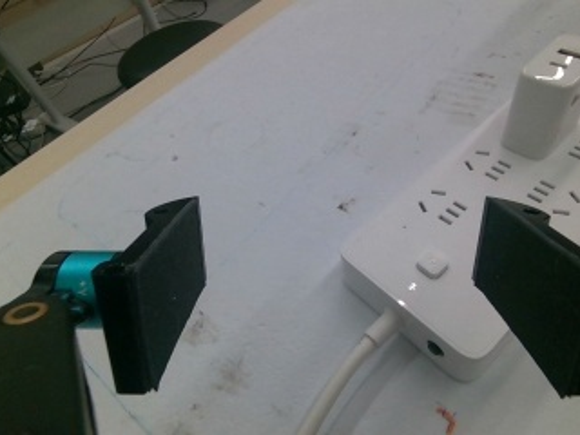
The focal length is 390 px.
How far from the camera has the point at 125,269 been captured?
0.071 metres

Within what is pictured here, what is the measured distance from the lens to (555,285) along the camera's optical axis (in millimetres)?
75

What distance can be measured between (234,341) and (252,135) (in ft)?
0.588

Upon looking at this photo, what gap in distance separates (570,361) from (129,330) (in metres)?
0.082

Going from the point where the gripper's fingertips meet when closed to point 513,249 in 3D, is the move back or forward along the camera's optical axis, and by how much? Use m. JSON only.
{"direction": "back", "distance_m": 0.023}

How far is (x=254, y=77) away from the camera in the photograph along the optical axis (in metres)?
0.393

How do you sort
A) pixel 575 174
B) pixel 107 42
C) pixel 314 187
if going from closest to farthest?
pixel 575 174
pixel 314 187
pixel 107 42

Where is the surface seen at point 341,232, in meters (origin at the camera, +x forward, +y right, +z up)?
(0.251, 0.033, -0.010)

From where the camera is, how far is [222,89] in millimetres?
390

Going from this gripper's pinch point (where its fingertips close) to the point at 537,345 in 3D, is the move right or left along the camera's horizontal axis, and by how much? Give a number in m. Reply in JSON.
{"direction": "right", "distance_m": 0.039}

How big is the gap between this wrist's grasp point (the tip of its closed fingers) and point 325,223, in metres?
0.145

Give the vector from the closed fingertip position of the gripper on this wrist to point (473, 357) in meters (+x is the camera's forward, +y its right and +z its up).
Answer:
(0.047, 0.063, -0.051)

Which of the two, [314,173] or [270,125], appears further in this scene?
[270,125]

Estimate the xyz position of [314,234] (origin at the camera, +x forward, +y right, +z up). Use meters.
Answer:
(0.254, 0.016, -0.011)

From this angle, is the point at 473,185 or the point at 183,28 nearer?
the point at 473,185

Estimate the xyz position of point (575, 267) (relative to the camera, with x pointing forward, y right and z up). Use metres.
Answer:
(0.070, 0.053, -0.009)

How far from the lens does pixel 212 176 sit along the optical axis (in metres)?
0.309

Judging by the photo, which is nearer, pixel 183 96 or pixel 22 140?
pixel 183 96

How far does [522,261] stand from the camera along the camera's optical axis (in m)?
0.086

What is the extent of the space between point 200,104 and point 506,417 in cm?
34.1

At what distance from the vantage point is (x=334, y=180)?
28.2 cm

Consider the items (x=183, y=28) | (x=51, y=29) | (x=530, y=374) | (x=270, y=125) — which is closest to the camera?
(x=530, y=374)

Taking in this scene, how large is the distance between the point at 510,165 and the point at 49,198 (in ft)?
1.131

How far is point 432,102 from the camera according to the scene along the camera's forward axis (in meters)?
0.315

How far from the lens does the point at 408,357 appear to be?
19.3cm

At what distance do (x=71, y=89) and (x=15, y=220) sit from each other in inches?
75.18

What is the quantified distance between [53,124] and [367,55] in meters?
1.564
